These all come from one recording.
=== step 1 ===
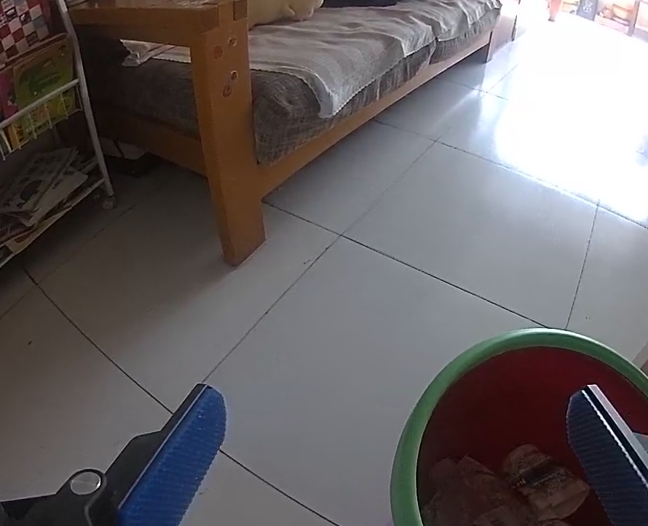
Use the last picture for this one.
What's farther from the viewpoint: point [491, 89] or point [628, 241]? point [491, 89]
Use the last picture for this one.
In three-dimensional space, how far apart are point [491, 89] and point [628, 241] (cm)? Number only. 104.7
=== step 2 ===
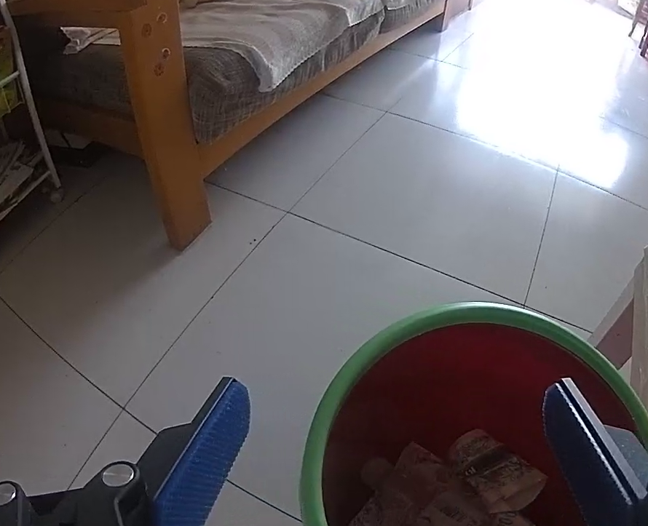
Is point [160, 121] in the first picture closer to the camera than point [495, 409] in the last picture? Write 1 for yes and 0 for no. 0
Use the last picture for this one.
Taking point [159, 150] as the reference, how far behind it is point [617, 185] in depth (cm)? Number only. 40.0
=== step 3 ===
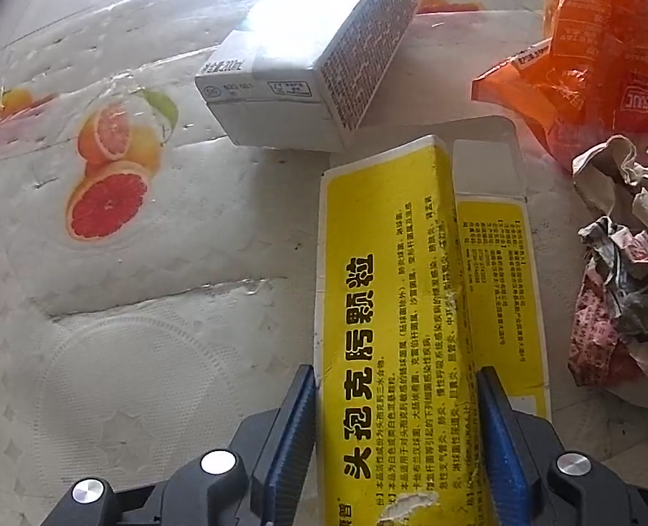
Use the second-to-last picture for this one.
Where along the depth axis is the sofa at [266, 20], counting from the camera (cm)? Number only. 97.5
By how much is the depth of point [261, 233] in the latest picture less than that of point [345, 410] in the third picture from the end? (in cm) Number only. 62.5
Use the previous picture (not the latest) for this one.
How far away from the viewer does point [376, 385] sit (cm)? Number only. 29.8
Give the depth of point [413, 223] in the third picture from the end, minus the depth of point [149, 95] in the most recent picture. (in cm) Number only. 95.9
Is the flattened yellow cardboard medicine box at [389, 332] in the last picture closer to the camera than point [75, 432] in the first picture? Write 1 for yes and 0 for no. 1
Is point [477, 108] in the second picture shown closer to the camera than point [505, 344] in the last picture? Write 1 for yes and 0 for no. 0
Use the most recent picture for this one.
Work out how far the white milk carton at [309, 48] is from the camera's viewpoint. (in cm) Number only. 13.2
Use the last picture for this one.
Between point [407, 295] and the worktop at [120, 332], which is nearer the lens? point [407, 295]
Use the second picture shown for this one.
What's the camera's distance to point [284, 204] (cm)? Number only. 109.9
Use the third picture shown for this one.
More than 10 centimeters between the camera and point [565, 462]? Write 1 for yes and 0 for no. 0
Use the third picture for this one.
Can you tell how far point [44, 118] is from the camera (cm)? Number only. 20.2
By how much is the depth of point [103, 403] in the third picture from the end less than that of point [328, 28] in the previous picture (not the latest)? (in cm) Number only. 26.5
